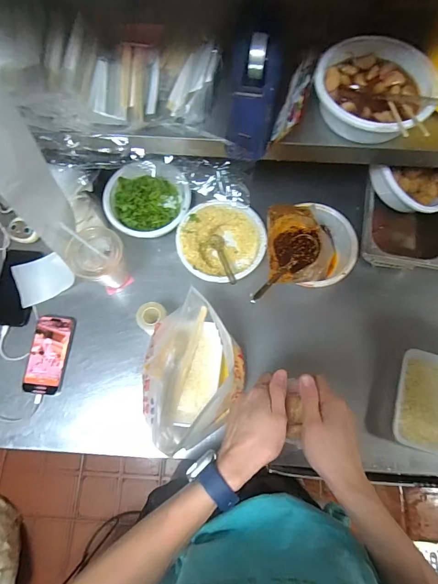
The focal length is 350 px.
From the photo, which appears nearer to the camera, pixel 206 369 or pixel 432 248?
pixel 206 369

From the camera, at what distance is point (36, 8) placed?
506mm

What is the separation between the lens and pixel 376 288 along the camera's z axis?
0.733m

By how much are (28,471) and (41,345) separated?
0.937 metres

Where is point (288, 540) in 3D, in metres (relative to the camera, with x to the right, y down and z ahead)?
(0.071, 0.254, 0.363)

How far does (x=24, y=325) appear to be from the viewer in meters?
0.690

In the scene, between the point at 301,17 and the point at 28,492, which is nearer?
the point at 301,17

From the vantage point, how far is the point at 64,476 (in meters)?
1.307

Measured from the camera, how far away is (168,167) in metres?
0.551

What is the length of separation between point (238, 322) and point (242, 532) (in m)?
0.368

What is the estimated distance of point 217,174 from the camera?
530mm

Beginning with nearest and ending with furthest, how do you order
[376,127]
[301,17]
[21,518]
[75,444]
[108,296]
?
1. [376,127]
2. [301,17]
3. [75,444]
4. [108,296]
5. [21,518]

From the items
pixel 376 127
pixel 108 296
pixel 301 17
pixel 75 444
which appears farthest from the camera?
pixel 108 296

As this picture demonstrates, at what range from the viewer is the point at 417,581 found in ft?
1.096

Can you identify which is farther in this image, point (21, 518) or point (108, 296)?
point (21, 518)

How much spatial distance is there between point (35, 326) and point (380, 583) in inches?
25.66

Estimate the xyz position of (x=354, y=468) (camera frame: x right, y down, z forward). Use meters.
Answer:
(0.146, 0.190, 0.381)

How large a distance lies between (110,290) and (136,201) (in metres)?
0.194

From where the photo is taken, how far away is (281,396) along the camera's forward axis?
1.373 ft

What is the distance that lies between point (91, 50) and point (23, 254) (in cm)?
42.3

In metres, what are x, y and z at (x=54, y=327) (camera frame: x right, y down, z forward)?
(-0.313, 0.067, 0.676)

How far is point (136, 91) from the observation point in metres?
0.547

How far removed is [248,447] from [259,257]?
0.376 meters
